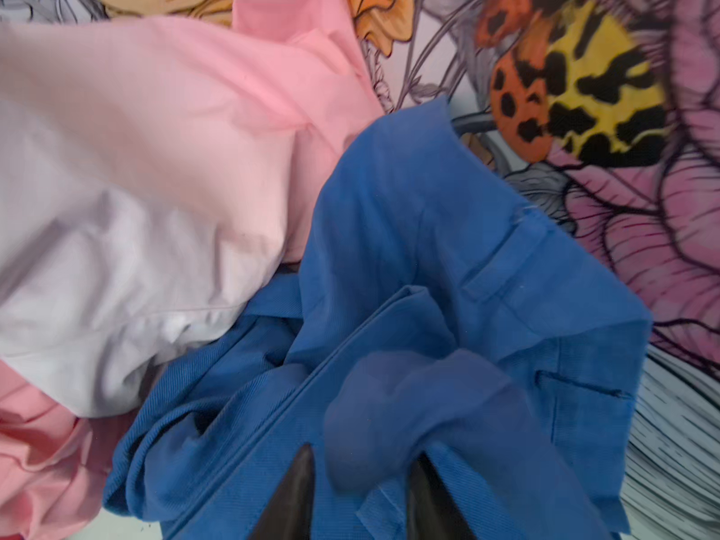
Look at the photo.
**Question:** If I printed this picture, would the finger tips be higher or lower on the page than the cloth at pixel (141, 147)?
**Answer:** Lower.

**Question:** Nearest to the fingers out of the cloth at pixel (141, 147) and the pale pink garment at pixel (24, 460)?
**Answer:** The pale pink garment.

